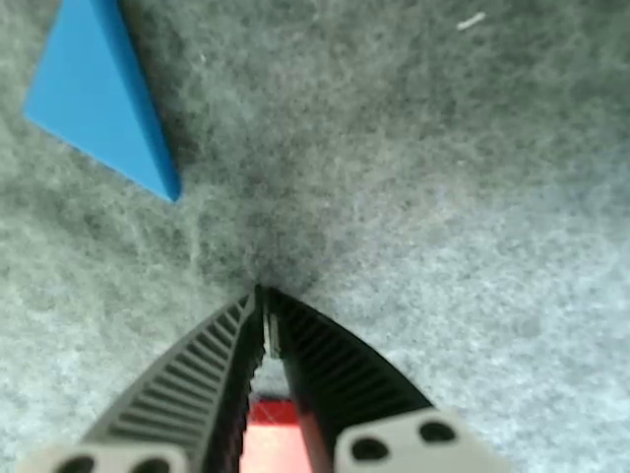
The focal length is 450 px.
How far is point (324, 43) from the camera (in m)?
0.088
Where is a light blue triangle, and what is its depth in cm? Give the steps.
Position in the image: (99, 94)
Endpoints: (41, 127), (148, 90)
Apparent span = sqrt((148 - 41)^2 + (127 - 90)^2) = 113 px
Physical span ≈ 2.2 cm
Depth = focal length * physical span / apparent span = 450 * 2.2 / 113 = 8.8 cm
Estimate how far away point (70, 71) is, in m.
0.084
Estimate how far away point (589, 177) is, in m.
0.095
